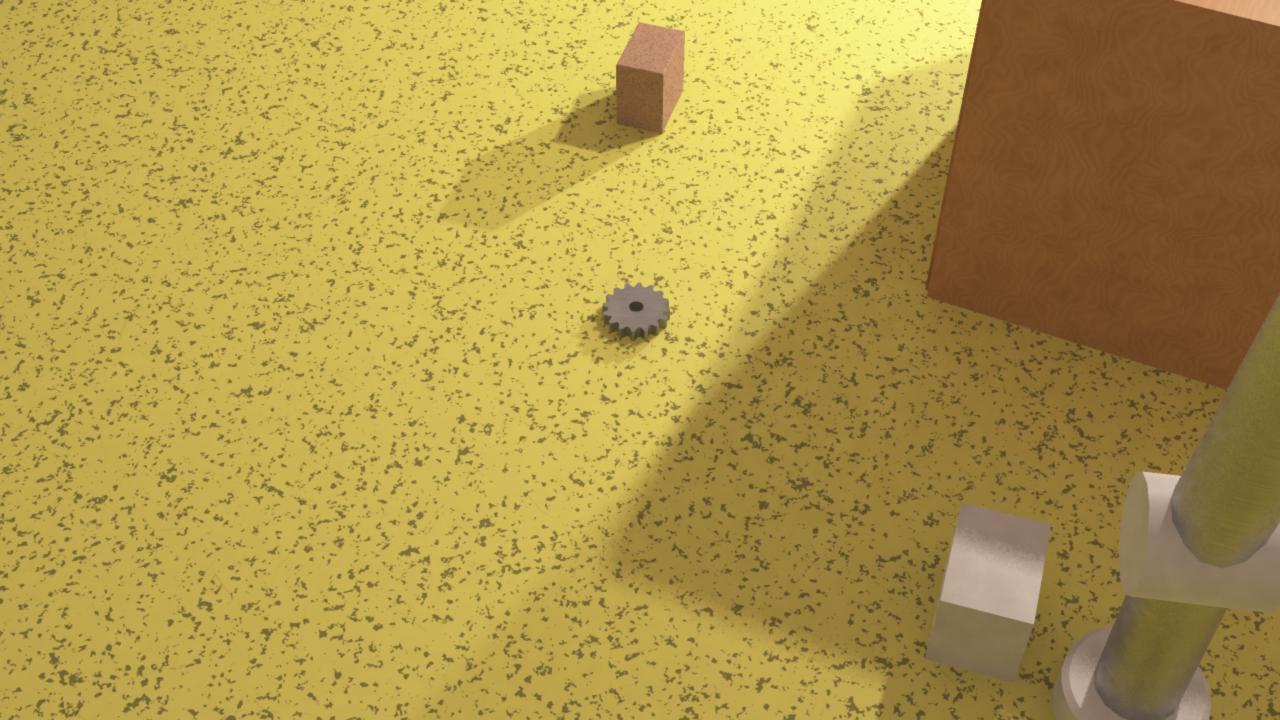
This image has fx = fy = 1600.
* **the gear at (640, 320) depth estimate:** 1.206 m.
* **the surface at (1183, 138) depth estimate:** 1.042 m.
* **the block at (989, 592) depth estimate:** 0.978 m.
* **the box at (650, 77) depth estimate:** 1.323 m.
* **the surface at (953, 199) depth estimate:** 1.159 m.
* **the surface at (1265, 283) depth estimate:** 1.095 m.
